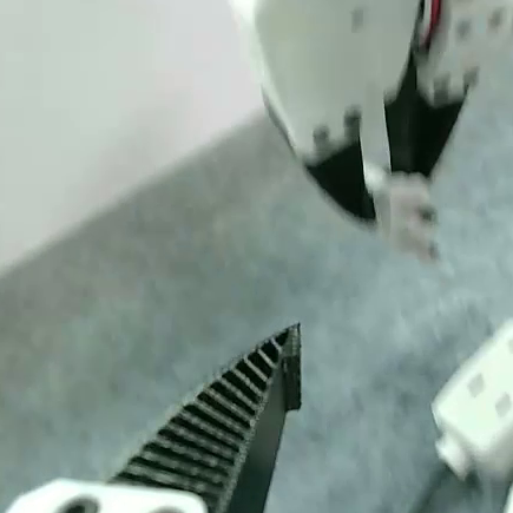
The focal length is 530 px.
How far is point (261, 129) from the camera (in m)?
0.443
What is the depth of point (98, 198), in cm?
43.9
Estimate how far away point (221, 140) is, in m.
0.454
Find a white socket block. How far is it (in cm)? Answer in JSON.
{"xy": [479, 413], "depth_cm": 18.5}
